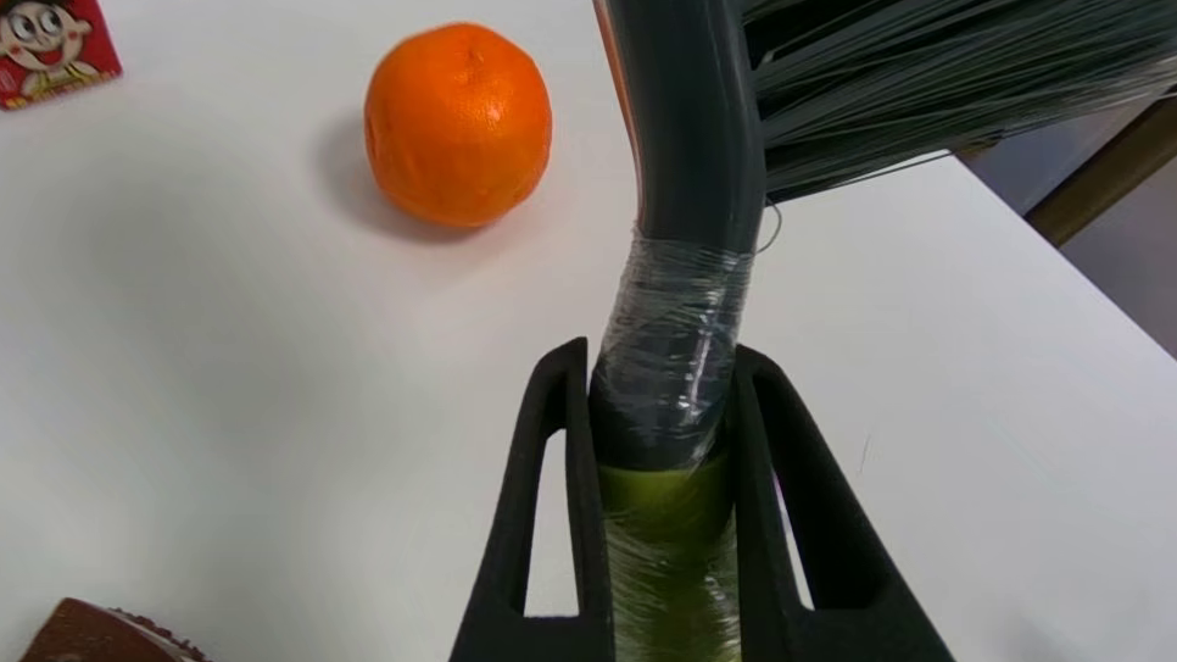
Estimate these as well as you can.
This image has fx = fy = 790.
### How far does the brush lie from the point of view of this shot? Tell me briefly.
Close to 0.112 meters.

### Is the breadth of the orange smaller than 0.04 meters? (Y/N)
N.

